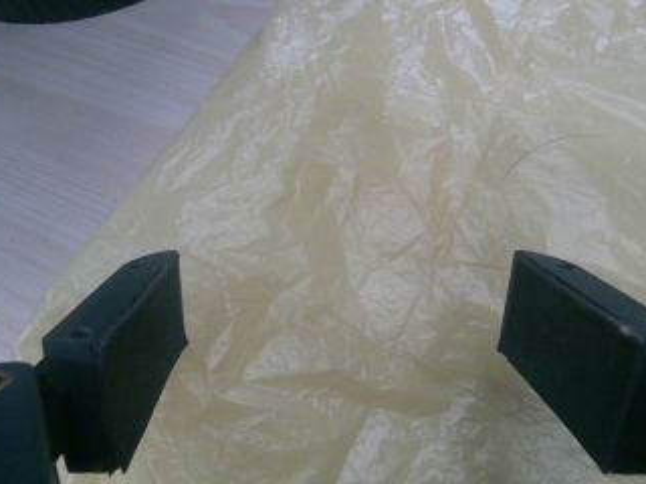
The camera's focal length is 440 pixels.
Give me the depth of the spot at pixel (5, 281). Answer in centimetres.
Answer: Roughly 14.2 centimetres from the viewpoint.
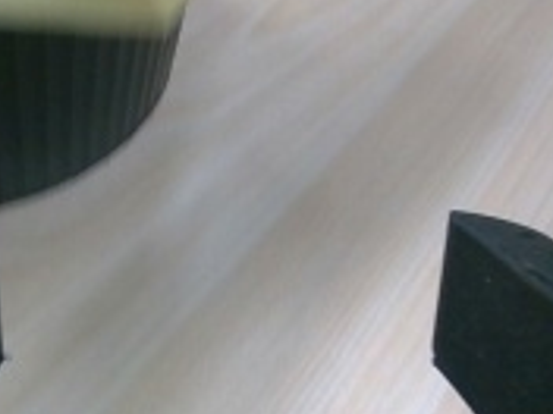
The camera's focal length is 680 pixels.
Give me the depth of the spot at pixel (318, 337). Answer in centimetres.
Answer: Roughly 23.7 centimetres from the viewpoint.
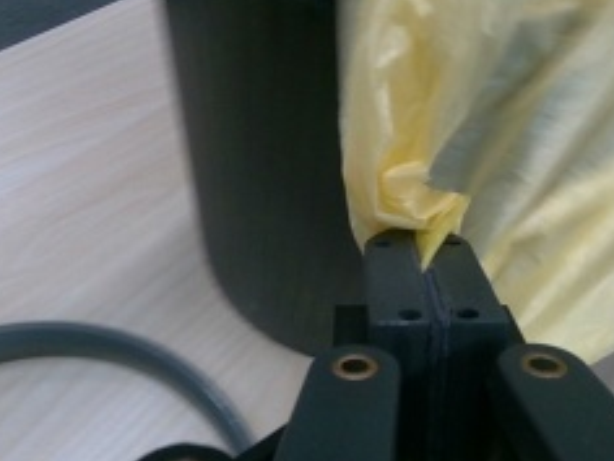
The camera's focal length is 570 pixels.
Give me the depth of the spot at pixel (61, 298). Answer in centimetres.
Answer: Roughly 35.3 centimetres from the viewpoint.
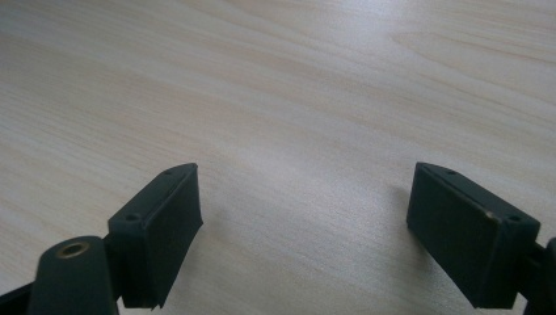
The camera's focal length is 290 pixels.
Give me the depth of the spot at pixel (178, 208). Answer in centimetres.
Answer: Roughly 7.7 centimetres from the viewpoint.
